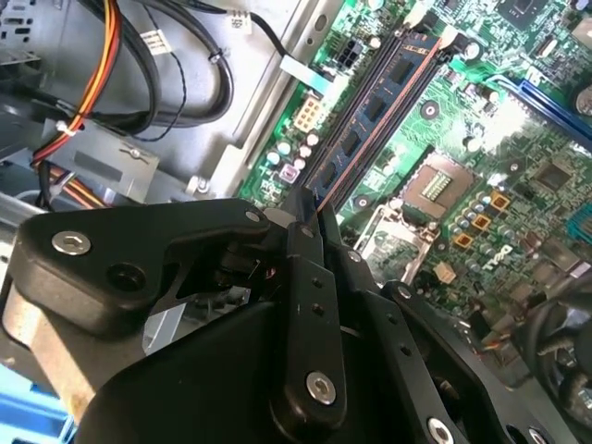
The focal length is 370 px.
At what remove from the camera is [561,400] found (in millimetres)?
214

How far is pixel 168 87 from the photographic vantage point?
0.238 metres

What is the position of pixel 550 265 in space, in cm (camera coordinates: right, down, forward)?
(20.1, 3.5, 28.5)

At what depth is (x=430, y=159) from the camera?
0.810 feet

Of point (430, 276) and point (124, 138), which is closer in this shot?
point (124, 138)

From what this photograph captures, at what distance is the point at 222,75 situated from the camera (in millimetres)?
229

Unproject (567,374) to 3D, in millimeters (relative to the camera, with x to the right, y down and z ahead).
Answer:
(164, 92, 218)

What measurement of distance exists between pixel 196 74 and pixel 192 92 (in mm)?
12

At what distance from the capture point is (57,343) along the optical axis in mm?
63

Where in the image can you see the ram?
(370, 116)

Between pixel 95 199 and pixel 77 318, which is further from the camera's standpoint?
pixel 95 199

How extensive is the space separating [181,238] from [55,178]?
166 mm

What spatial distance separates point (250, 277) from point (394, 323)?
0.150 feet

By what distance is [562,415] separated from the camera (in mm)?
209

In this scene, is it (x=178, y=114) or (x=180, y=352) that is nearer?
(x=180, y=352)

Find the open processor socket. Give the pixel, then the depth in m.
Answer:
(435, 180), 0.255 m

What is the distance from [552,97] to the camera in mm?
228

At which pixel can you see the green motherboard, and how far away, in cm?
(519, 185), 25.6 cm

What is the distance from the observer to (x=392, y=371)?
73mm
